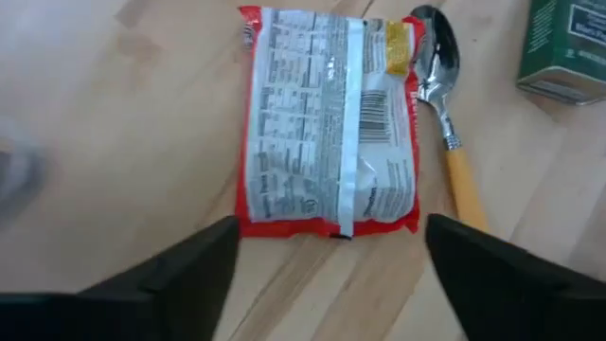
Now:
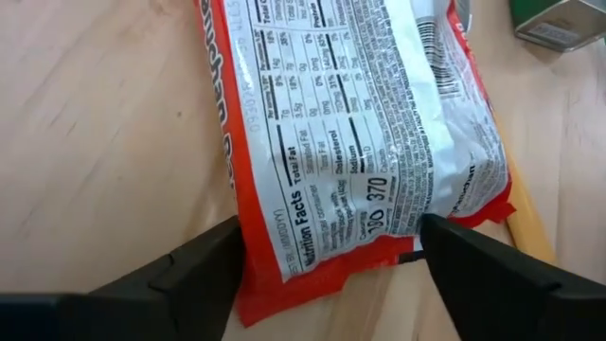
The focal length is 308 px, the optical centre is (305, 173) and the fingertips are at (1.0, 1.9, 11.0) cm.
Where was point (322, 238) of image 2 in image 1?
[275, 204]
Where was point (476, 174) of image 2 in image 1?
[380, 194]
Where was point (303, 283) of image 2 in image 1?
[265, 227]
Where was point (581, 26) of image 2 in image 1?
[584, 88]
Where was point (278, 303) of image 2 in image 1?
[249, 232]
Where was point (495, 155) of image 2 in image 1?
[401, 185]
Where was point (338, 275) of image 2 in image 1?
[288, 230]
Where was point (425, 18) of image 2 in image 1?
[371, 91]
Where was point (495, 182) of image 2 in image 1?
[401, 202]
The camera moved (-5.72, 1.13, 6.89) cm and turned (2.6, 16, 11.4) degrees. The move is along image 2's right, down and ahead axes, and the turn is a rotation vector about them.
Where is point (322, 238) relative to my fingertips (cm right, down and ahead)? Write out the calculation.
Match in image 1: (275, 204)
Lens distortion: small
Without the rotation = (275, 204) rotated by (-2.6, -16, -11.4) degrees = (192, 235)
Parallax in x = 192 − 322 = -130 px
Pixels from centre = 192 − 305 = -113 px
Depth = (focal length × move right − pixels from centre × move ahead) / parallax = (308 × (-5.72) − (-113) × 6.89) / (-130) = (-1761.76 − (-778.57)) / (-130) = -983.19 / (-130) = 7.6 cm
Right of the camera = (x − centre x) × depth / focal length = (322 − 305) × 7.6 / 308 = 0.4 cm
Down from the camera = (y − centre y) × depth / focal length = (238 − 173) × 7.6 / 308 = 1.6 cm
From the fingertips = (right, down, depth) − fingertips = (0.4, 1.6, 7.6) − (1.0, 1.9, 11.0) = (-0.6, -0.3, -3.4) cm
Is that point where the fingertips would close? maybe
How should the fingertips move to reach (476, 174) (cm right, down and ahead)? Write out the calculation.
Match in image 1: (380, 194)
Lens distortion: small
Without the rotation = (380, 194) rotated by (-2.6, -16, -11.4) degrees = (297, 201)
Parallax in x = 297 − 476 = -179 px
Pixels from centre = 297 − 305 = -8 px
Depth = (focal length × move right − pixels from centre × move ahead) / parallax = (308 × (-5.72) − (-8) × 6.89) / (-179) = (-1761.76 − (-55.12)) / (-179) = -1706.64 / (-179) = 9.5 cm
Right of the camera = (x − centre x) × depth / focal length = (476 − 305) × 9.5 / 308 = 5.3 cm
Down from the camera = (y − centre y) × depth / focal length = (174 − 173) × 9.5 / 308 = 0.0 cm
From the fingertips = (right, down, depth) − fingertips = (5.3, 0.0, 9.5) − (1.0, 1.9, 11.0) = (4.3, -1.9, -1.5) cm
Is that point where the fingertips would close? no
